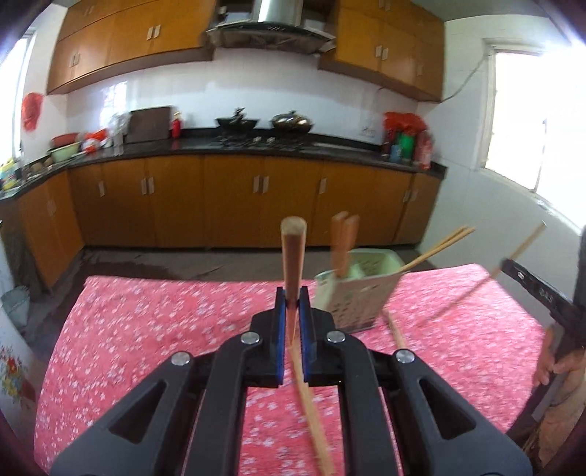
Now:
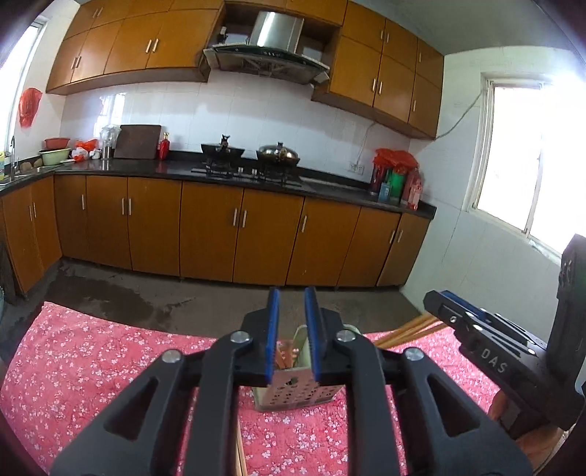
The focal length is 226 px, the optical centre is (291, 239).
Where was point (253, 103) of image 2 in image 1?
[261, 76]
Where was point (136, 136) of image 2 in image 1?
[148, 119]
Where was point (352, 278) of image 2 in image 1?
[371, 237]
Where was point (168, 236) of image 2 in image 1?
[192, 209]
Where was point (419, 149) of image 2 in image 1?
[427, 111]
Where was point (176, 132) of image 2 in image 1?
[188, 111]
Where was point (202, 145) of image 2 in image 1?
[217, 120]
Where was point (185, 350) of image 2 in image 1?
[241, 294]
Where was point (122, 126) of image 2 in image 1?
[132, 112]
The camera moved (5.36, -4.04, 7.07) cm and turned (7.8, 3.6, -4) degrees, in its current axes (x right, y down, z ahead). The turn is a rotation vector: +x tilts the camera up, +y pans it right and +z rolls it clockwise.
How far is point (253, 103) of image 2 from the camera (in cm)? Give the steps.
Match in image 1: (261, 76)
Lens distortion: too large to triangulate
Depth ≈ 159.6 cm
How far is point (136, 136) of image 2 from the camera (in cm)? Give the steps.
Match in image 1: (148, 119)
Lens distortion: too large to triangulate
Depth ≈ 140.2 cm
